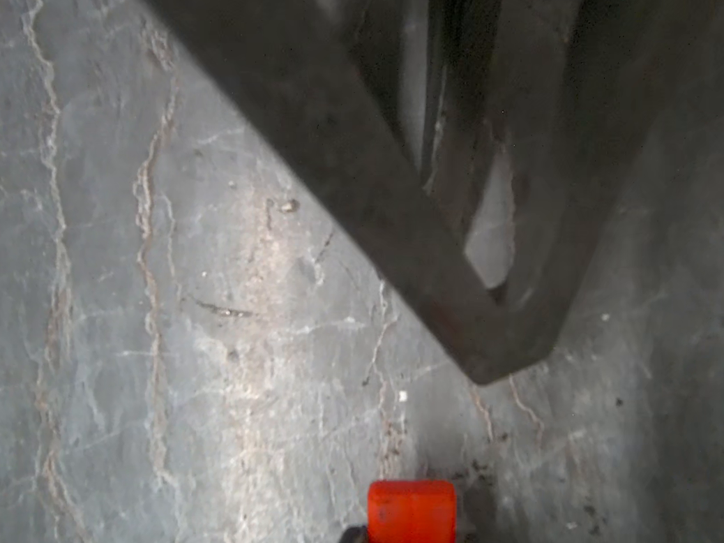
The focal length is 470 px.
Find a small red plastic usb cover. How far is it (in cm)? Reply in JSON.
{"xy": [411, 541], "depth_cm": 9.0}
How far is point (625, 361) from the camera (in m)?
0.108
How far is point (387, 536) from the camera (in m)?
0.090
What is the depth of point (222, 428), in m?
0.116
